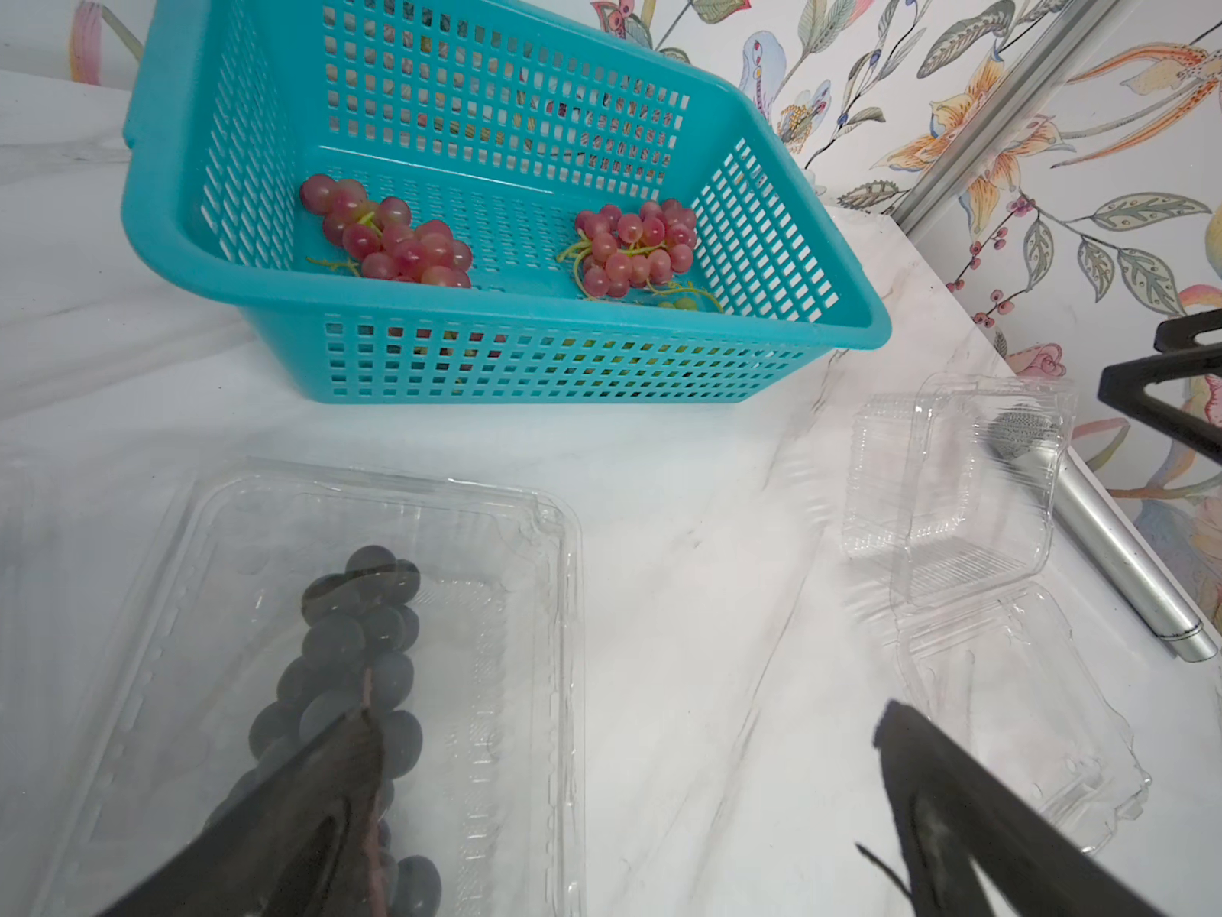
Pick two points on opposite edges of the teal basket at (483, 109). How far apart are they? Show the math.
True span: about 35.5 cm
Edges: (124, 201), (817, 201)
Span in pixels = 817 - 124 = 693 px
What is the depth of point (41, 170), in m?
0.259
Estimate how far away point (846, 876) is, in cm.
23.9
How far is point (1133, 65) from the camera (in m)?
0.532
